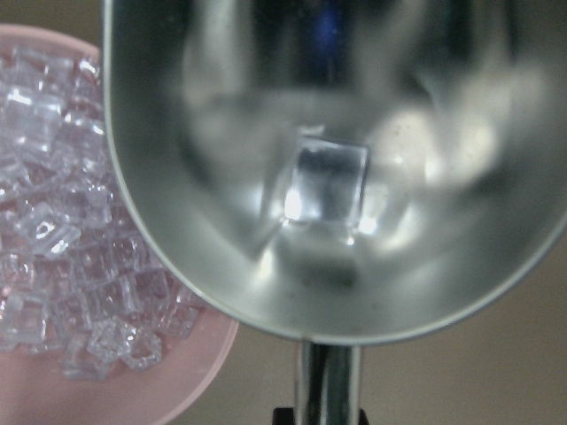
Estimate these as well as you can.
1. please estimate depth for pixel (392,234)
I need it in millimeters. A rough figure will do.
118
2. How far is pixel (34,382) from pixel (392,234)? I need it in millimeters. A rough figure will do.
231
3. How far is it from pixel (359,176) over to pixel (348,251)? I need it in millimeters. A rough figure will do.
21
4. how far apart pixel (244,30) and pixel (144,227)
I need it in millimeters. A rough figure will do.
62
